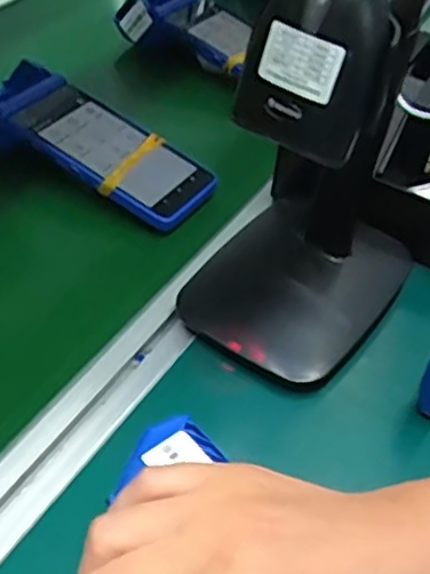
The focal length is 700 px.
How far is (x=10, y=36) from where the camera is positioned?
85.4 centimetres

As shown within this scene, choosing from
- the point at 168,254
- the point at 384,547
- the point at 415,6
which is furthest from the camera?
the point at 168,254

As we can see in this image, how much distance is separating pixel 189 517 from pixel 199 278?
273 millimetres

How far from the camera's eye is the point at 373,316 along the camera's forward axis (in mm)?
495

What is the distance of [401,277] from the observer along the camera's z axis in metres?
0.525

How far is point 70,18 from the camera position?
2.640 feet

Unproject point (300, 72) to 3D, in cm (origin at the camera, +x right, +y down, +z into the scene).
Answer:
(3.9, -9.7, 33.2)

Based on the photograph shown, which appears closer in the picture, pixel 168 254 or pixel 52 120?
pixel 52 120

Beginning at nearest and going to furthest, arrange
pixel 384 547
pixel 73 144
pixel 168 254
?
pixel 384 547, pixel 73 144, pixel 168 254

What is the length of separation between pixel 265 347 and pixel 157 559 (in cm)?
26.4

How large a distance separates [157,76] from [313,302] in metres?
0.396

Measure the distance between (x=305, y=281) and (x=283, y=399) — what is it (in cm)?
9.1

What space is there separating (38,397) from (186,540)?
732 millimetres

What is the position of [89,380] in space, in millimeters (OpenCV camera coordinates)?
(-87, 65, 481)

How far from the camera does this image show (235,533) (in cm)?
22.1

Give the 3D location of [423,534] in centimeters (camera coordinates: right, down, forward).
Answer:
(7.6, 8.9, 24.7)

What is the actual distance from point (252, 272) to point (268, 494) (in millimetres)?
274

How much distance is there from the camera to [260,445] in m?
0.455

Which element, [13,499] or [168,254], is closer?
[13,499]

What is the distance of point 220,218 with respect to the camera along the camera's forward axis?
77.0 cm

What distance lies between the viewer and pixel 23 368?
2.942ft

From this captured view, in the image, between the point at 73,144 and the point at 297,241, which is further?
the point at 73,144

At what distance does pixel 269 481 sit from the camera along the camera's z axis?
0.247m
